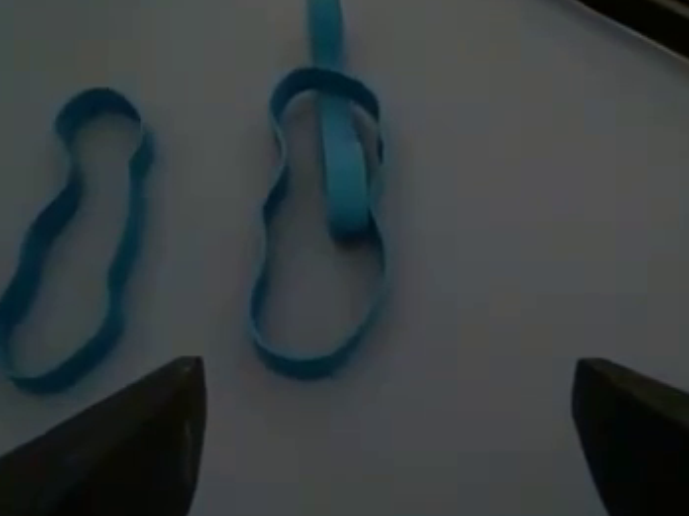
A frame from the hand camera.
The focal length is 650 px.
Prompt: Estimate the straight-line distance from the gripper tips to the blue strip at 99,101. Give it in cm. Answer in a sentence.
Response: The fingertips are 26.1 centimetres from the blue strip at 99,101.

